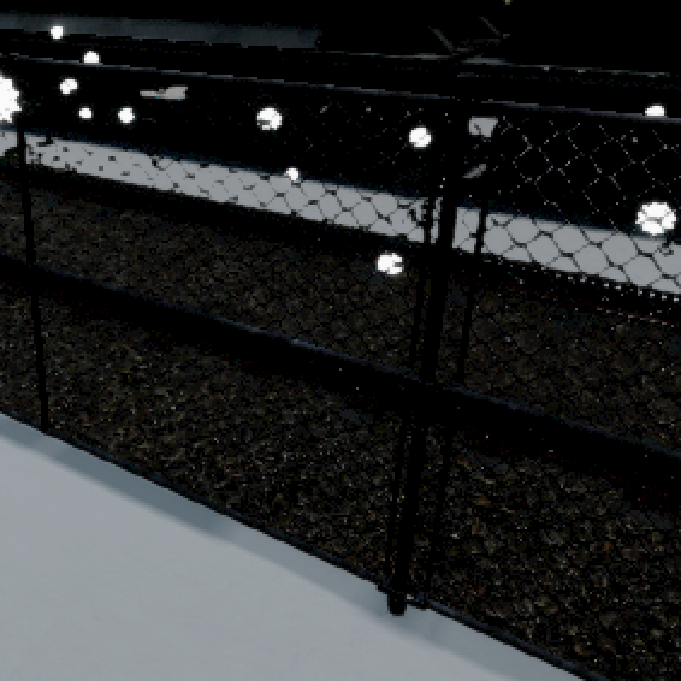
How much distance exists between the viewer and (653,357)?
18.3ft

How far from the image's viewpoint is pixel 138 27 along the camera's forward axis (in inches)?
351

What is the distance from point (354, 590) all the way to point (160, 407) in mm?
1600

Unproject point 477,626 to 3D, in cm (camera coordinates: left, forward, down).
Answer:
(-48, 336, 111)

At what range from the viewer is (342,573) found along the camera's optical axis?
3.67 metres

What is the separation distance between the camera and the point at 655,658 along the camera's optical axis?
3450 mm

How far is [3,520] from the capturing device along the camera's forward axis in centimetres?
362

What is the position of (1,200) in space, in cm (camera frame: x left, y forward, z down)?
(365, 758, -149)

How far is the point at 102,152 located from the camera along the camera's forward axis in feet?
31.4

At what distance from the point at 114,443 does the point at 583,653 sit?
2.41m

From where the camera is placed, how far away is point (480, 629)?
336 centimetres

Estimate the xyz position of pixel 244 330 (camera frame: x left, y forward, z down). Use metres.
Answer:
(0.44, 3.26, -0.05)

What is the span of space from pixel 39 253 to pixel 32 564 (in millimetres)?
3685

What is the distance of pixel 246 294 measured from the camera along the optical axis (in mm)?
5944

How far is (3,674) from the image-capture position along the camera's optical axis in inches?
116

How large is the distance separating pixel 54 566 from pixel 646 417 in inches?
133
